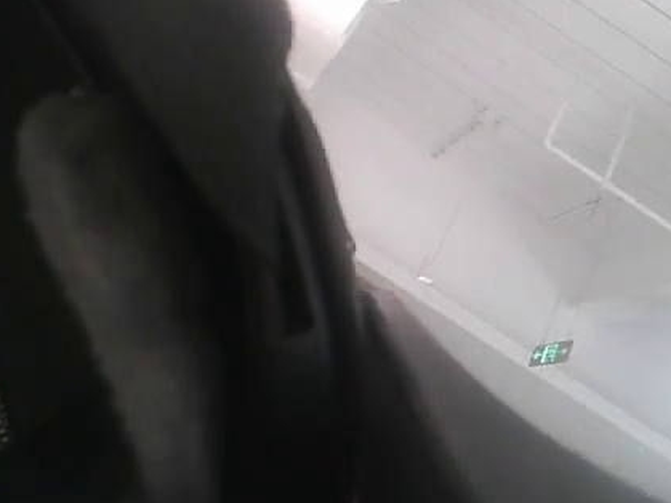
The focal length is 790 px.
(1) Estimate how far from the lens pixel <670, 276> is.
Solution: 4.39 meters
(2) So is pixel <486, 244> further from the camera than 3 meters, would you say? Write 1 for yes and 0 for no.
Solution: 1
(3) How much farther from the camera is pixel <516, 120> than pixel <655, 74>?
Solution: 0.70 meters
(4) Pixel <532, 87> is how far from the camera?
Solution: 4.32 meters
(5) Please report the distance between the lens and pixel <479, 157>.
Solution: 4.93 meters
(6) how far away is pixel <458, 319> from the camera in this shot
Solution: 4.69 meters
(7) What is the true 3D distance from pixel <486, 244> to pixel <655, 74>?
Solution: 1.39 meters
